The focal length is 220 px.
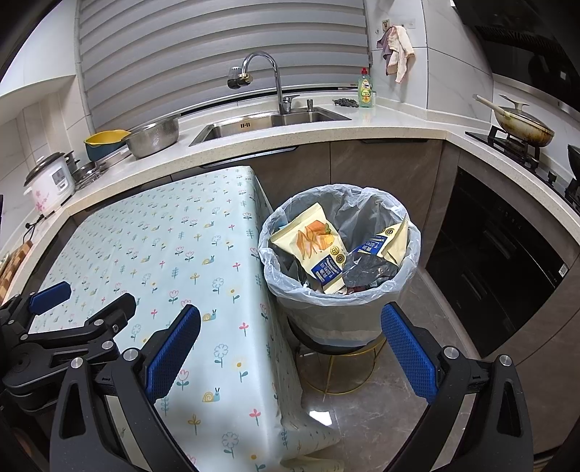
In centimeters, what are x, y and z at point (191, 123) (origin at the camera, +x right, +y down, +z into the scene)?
(-52.1, -62.5, 96.0)

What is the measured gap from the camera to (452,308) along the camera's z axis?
0.852 meters

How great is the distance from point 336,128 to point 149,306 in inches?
25.48

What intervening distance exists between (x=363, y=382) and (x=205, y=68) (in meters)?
1.639

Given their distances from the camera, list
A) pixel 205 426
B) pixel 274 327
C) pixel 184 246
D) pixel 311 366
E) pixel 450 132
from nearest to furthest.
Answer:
1. pixel 205 426
2. pixel 274 327
3. pixel 184 246
4. pixel 450 132
5. pixel 311 366

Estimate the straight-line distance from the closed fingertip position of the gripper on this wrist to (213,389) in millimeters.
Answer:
141

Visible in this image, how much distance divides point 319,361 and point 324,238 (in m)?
0.719

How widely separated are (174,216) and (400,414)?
1021mm

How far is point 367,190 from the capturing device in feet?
1.283

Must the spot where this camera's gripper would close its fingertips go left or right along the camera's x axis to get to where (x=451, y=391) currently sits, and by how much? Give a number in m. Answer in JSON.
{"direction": "right", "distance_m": 0.049}

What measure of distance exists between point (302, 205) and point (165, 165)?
450mm

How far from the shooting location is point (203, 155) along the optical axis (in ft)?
1.899

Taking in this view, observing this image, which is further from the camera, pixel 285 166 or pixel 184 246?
pixel 285 166

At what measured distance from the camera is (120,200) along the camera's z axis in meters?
0.594

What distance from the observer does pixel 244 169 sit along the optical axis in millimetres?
579

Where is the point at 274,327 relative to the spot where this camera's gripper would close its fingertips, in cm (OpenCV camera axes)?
(-2.5, 8.0, 17.1)

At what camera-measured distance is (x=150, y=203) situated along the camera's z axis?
0.516 metres

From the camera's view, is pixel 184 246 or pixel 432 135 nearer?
pixel 184 246

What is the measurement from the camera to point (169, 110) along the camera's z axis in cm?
92.0

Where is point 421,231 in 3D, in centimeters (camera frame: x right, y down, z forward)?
(65.4, -6.2, 100.2)

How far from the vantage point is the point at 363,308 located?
0.893 feet

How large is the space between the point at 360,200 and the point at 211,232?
0.277 m

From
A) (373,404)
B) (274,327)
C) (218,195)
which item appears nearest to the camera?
(274,327)

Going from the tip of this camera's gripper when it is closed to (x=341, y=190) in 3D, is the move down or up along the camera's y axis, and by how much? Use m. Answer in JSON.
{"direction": "up", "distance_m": 0.140}

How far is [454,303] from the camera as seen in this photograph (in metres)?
0.838

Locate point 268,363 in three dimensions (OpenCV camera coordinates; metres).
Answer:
(-0.024, 0.121, 0.207)

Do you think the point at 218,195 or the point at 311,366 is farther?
the point at 311,366
